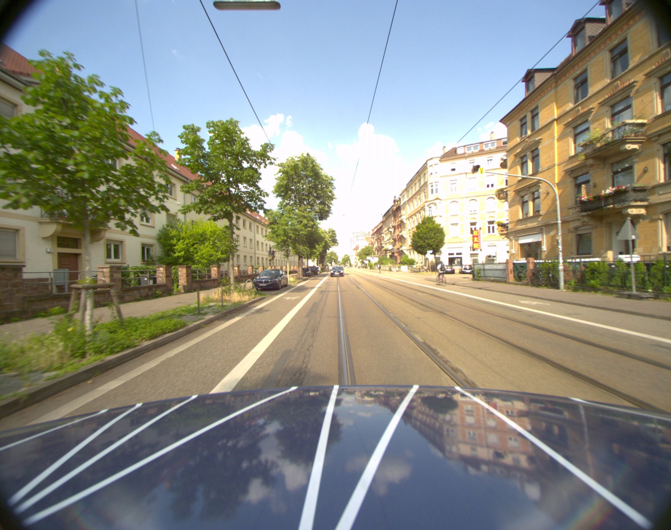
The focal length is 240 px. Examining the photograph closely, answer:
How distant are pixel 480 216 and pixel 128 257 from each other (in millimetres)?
45221

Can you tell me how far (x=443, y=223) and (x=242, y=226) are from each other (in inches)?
1325

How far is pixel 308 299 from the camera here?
11965mm

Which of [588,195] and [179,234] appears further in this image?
[179,234]

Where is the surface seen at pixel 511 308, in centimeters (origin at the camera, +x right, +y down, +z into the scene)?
(641, 150, 864)

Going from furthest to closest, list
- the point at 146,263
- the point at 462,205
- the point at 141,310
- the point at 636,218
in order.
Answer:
the point at 462,205, the point at 146,263, the point at 636,218, the point at 141,310

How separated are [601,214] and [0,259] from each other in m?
31.7

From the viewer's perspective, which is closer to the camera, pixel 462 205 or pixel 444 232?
pixel 444 232

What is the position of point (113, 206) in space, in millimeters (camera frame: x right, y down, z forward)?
(-4149, -1127, 4375)

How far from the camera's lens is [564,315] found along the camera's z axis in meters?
7.57

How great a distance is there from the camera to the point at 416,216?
5093 centimetres

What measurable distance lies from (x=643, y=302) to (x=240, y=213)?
15880 millimetres

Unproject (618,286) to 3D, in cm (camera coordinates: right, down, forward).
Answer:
(1152, 79, 963)

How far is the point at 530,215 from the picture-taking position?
20609 millimetres

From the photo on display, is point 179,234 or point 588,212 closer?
point 588,212

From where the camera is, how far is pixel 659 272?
8524 mm

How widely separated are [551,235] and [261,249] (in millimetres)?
41887

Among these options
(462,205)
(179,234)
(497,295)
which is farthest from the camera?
(462,205)

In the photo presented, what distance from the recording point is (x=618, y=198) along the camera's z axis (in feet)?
44.2

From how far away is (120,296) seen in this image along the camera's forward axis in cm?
956

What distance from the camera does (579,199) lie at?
677 inches

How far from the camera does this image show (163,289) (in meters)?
11.9

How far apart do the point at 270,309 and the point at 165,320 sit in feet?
11.5
